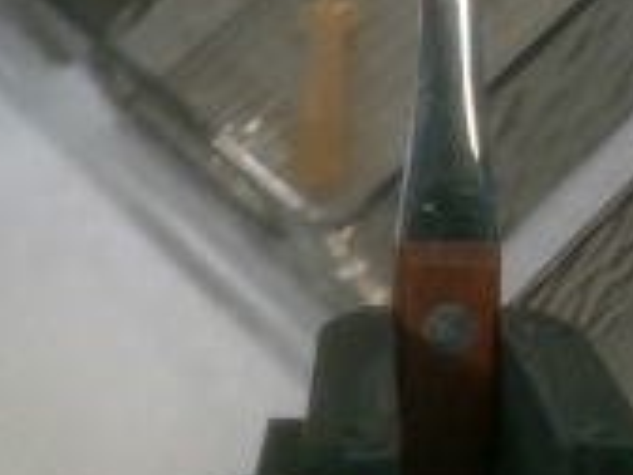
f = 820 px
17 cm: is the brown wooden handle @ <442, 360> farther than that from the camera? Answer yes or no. No
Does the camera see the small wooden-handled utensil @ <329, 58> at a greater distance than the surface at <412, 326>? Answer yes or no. Yes
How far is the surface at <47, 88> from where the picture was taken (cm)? 34.1
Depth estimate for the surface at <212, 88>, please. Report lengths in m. 0.320
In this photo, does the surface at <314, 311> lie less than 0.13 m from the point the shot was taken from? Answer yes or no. No
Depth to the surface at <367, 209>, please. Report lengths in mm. 188
